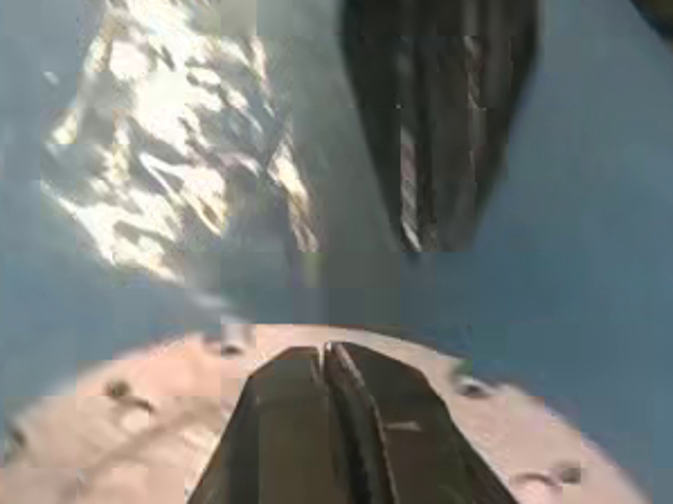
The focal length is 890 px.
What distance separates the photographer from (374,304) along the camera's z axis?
188 mm

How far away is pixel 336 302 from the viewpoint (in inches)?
7.37

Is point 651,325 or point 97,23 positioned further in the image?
point 97,23

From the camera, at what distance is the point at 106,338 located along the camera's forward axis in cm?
17.6

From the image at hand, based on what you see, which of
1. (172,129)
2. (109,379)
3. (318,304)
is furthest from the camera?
(172,129)

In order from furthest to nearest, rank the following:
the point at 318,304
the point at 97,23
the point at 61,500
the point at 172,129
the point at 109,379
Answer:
the point at 97,23 > the point at 172,129 > the point at 318,304 > the point at 109,379 > the point at 61,500

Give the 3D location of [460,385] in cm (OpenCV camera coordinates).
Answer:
(2.2, 2.4, 16.1)

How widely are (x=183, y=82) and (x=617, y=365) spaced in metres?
0.137

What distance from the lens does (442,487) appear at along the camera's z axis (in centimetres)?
7.2

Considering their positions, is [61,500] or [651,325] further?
[651,325]

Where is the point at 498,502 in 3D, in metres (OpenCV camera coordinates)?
(0.013, 0.021, 0.074)

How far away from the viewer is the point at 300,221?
8.15 inches

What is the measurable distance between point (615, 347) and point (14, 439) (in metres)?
0.118

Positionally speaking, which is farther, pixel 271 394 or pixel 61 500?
pixel 61 500

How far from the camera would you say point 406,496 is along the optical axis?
70 mm

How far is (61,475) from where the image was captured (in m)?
0.141

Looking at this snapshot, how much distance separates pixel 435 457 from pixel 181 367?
0.313ft

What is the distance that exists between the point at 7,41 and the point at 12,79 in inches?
0.84

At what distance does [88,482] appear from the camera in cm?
13.9

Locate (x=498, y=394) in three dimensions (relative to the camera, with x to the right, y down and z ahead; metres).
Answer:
(0.029, 0.026, 0.163)

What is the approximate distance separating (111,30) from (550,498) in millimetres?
187

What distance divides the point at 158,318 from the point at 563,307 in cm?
8.4

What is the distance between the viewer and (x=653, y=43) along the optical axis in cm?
27.7
